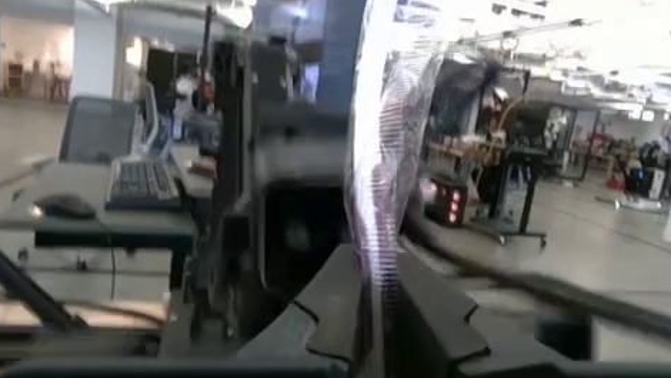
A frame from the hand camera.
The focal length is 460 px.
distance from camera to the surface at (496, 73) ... 4.964 m
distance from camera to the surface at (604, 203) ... 5.499 m
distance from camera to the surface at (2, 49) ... 4.676 m
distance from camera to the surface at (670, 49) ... 4.937 m
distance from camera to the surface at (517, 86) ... 5.005 m
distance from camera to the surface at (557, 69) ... 4.973 m
